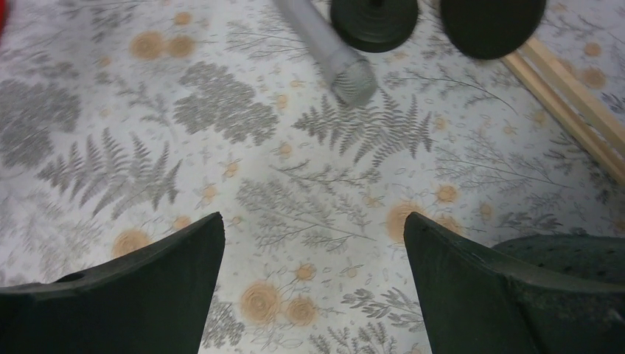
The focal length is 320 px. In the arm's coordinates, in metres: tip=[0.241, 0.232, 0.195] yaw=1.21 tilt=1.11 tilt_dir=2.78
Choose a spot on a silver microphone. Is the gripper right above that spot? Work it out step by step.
Silver microphone: at (348, 71)
Spot straight below the gripper: (316, 239)
Offset right in the image ≈ 0.033 m
Offset up in the image ≈ 0.167 m
Image right, in the arm's axes = (cos(yaw), sin(yaw)) = (cos(1.21), sin(1.21)) = (0.353, 0.936)
Image up, in the arm's axes = (-sin(yaw), cos(yaw)) = (-0.936, 0.353)
Move = offset right * image right + offset up * image up = 0.033 * (0.353, 0.936) + 0.167 * (-0.936, 0.353) = (-0.145, 0.090) m
Goal = tip + move = (0.241, 0.232) + (-0.145, 0.090) = (0.096, 0.322) m
Length of the move = sqrt((-0.145)^2 + 0.090^2) = 0.171 m
Lined up (within 0.02 m)? 0.171 >= 0.02, so no
